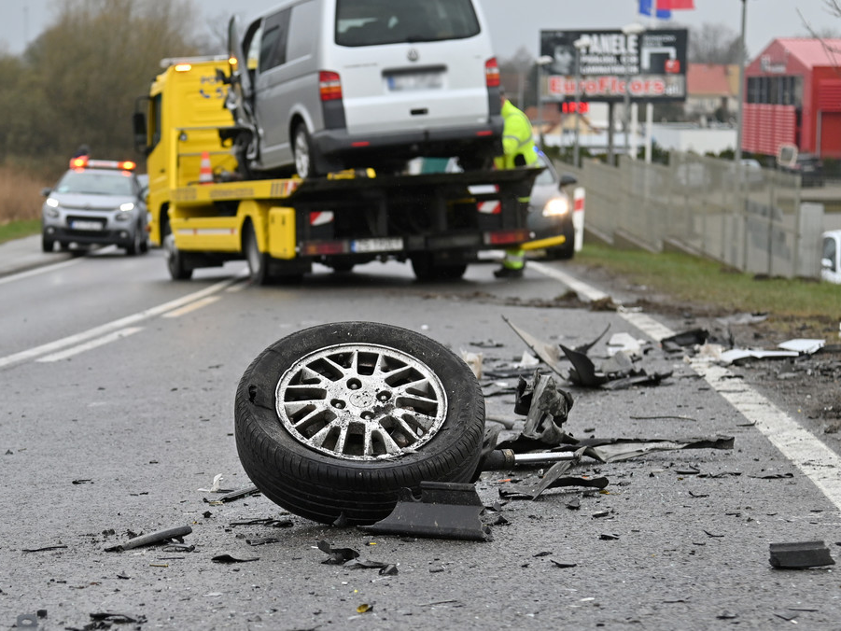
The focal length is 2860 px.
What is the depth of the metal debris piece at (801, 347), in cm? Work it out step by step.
Edge pixels: (777, 346), (825, 345)
Real size ≈ 30.8 cm
Size in pixels = sqrt((825 - 777)^2 + (346 - 345)^2) = 48 px
Depth = focal length * real size / size in pixels = 2860 * 30.8 / 48 = 1835.2 cm
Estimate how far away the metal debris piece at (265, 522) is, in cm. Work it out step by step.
Edge pixels: (230, 522), (294, 523)
Real size ≈ 21.5 cm
Size in pixels = sqrt((294 - 230)^2 + (523 - 522)^2) = 64 px
Depth = focal length * real size / size in pixels = 2860 * 21.5 / 64 = 960.8 cm
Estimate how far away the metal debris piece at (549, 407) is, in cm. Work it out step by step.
Edge pixels: (541, 368), (541, 442)
Real size ≈ 30.5 cm
Size in pixels = 442 - 368 = 74 px
Depth = focal length * real size / size in pixels = 2860 * 30.5 / 74 = 1178.8 cm
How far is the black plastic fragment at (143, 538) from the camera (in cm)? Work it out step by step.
Edge pixels: (104, 550), (192, 530)
Real size ≈ 29.0 cm
Size in pixels = sqrt((192 - 104)^2 + (550 - 530)^2) = 90 px
Depth = focal length * real size / size in pixels = 2860 * 29.0 / 90 = 921.6 cm
